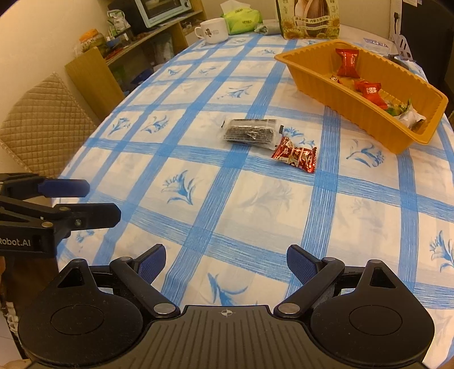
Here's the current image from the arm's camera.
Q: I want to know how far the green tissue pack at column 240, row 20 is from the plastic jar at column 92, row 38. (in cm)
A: 82.0
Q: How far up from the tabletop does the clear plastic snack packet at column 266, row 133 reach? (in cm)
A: 2.2
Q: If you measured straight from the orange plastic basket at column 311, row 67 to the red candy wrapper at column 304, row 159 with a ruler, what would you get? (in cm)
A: 23.4
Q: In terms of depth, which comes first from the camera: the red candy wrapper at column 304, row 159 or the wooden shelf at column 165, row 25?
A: red candy wrapper
